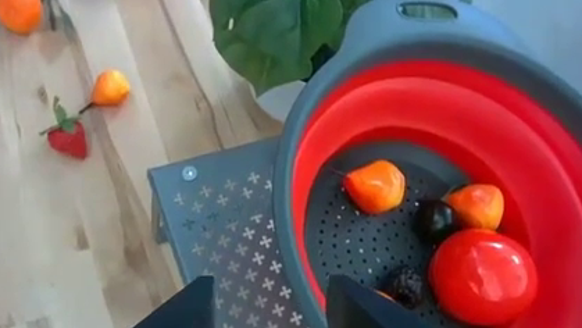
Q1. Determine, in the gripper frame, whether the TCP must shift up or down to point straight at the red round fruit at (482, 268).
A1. The gripper should go down.

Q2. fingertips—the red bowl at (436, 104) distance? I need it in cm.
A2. Estimated at 20.7cm.

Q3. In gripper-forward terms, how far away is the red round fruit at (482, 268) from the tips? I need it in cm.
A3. 12.0cm from the fingertips.

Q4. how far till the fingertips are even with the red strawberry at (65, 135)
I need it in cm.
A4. 28.9cm from the fingertips.

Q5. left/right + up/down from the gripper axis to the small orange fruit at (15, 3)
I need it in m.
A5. Go 0.211m to the left and 0.099m up.

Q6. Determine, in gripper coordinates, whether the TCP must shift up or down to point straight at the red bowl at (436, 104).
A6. It's up.

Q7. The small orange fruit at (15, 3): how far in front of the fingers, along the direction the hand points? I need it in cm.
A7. Roughly 35.1cm.

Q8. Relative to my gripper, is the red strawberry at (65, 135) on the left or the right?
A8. From what I can see, left.

